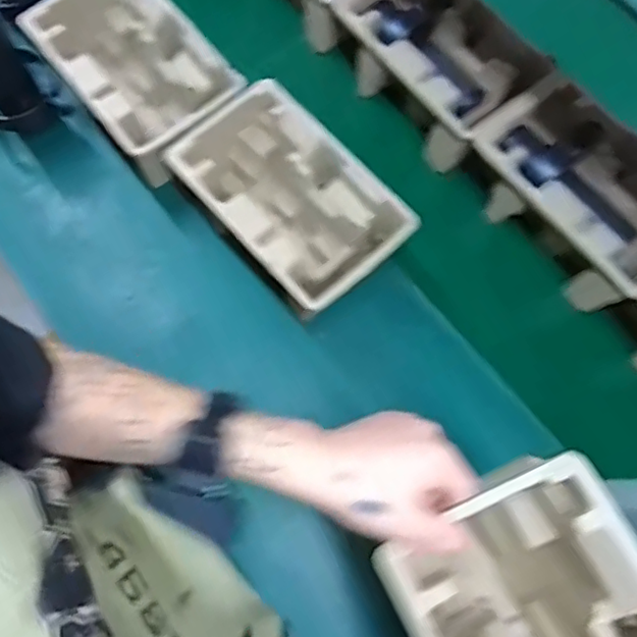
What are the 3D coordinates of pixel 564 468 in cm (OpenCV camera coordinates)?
(15.4, 9.4, 40.9)

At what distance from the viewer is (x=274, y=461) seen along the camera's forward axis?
38.6 centimetres

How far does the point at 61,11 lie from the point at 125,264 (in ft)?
0.989

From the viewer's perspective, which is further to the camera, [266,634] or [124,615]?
[266,634]

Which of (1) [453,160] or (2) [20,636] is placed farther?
(1) [453,160]

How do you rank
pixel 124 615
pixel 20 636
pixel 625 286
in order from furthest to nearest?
pixel 625 286 → pixel 124 615 → pixel 20 636

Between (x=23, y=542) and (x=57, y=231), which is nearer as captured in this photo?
(x=23, y=542)

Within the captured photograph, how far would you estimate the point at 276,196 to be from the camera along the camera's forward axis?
0.680m

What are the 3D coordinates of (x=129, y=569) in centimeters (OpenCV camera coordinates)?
(-11.2, 14.8, 35.9)

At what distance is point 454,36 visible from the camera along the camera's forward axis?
709mm

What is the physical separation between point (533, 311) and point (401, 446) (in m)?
0.455

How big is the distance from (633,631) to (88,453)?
38.1 centimetres

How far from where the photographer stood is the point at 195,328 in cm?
67.4

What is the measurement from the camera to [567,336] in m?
0.766

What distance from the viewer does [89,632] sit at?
0.825 ft

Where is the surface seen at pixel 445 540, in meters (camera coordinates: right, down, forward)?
(0.077, 0.135, 0.391)

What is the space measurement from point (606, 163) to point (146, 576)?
60.0 cm

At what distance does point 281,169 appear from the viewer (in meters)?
0.664

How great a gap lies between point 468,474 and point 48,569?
0.262 metres

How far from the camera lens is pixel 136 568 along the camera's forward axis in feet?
1.198

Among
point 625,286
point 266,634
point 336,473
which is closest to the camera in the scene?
point 336,473

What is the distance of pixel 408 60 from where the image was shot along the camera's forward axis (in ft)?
2.193
